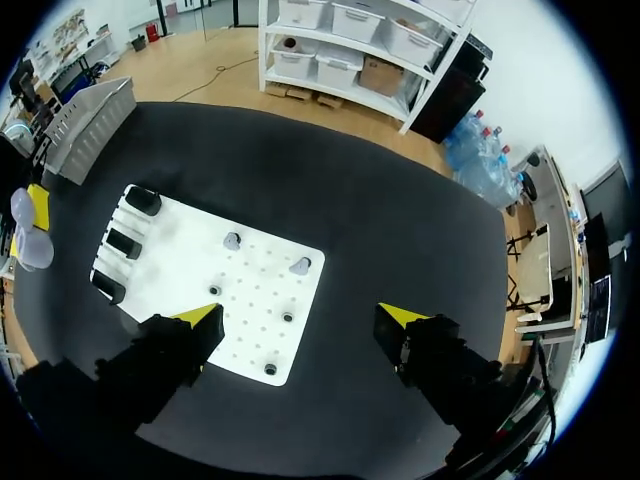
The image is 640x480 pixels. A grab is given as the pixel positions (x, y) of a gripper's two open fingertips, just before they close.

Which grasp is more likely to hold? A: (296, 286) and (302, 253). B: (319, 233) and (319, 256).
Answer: A

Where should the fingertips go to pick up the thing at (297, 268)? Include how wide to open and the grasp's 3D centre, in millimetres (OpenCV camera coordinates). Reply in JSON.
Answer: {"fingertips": [[296, 287], [297, 252]], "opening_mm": 35, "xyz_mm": [-10, 37, 214]}

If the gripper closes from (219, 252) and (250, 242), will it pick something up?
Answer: Yes

